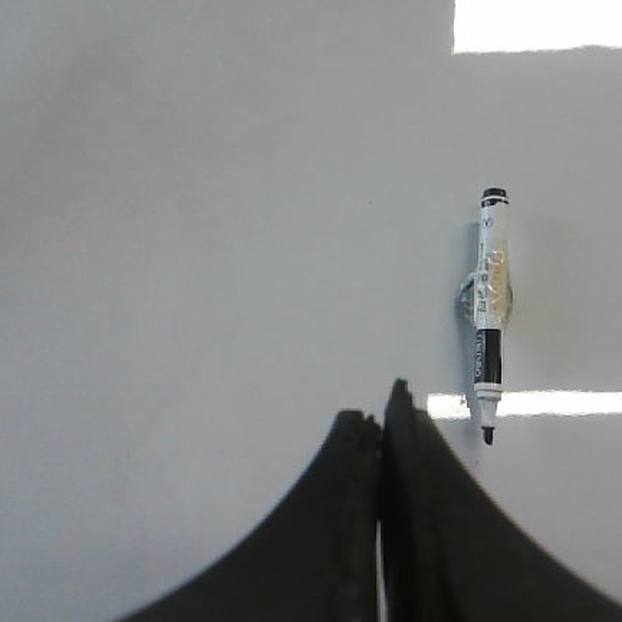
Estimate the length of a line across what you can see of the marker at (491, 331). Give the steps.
True size ≈ 13.4 cm
Opposite edges: (491, 188), (491, 443)
Size in the image = 443 - 188 = 255 px
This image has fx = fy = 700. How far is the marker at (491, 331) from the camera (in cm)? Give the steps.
Depth = focal length · true size / size in the image = 700 · 13.4 / 255 = 36.8 cm
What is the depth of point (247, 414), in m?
0.371
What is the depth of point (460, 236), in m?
0.398
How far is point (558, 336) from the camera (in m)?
0.385
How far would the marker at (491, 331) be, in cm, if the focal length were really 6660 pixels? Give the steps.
Depth = focal length · true size / size in the image = 6660 · 13.4 / 255 = 350.0 cm
